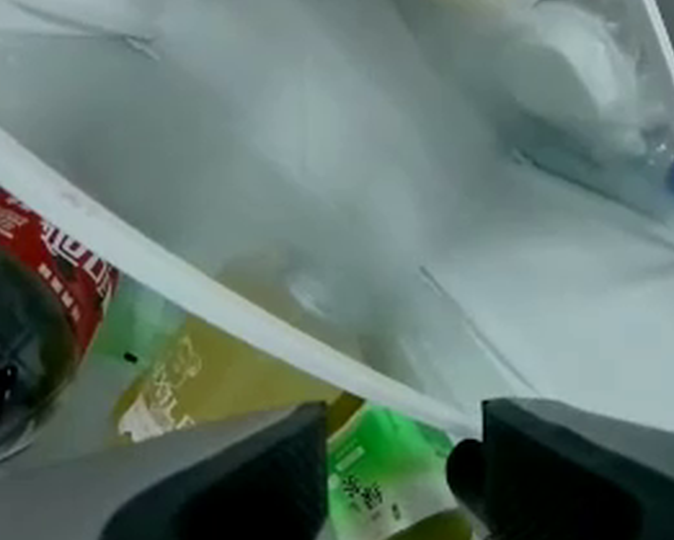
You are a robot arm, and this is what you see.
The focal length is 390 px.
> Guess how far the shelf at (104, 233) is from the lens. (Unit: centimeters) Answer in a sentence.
Measured from the camera, the shelf at (104, 233) is 9.1 centimeters away.
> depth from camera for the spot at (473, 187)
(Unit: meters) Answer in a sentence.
The camera is separated from the spot at (473, 187) by 0.474 meters.
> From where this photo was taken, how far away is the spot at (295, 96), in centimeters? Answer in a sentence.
The spot at (295, 96) lies at roughly 37.0 centimeters from the camera.
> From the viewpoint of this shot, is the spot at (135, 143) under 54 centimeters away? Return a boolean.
True
